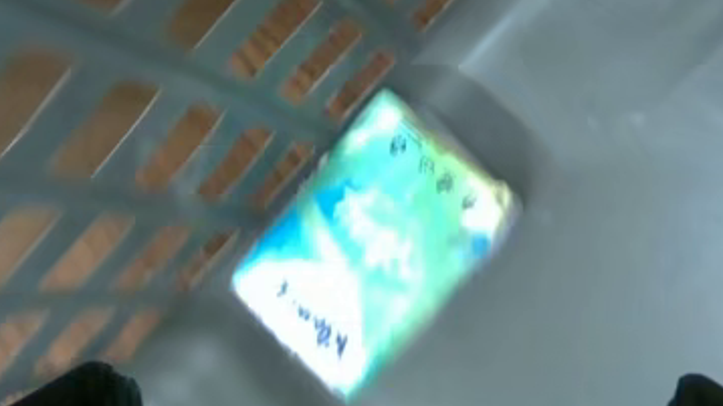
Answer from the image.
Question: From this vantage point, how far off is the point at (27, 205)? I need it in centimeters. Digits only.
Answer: 13.8

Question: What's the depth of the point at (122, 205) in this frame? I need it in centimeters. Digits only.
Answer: 15.9

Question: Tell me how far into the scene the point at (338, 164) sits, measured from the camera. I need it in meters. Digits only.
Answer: 0.190

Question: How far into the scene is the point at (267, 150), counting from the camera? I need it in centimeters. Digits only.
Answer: 18.5

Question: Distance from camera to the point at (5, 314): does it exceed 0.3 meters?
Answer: No

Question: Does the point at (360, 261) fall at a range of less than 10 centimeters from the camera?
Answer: No

